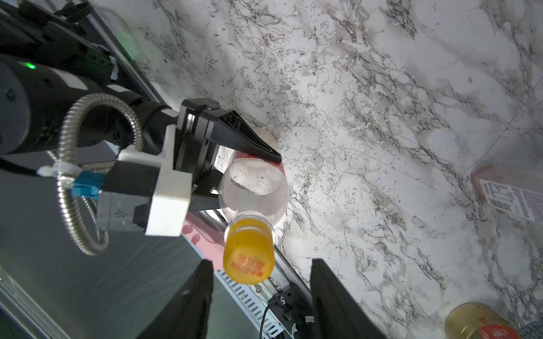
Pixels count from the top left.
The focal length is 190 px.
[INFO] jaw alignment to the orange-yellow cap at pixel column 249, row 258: left by 0.8 centimeters / up by 0.4 centimeters
